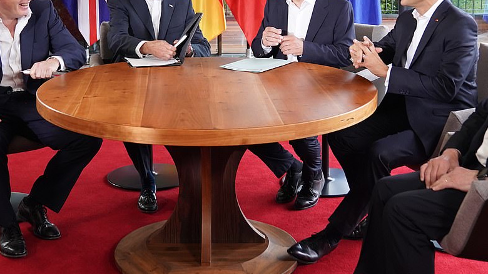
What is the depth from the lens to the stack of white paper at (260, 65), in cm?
285.2
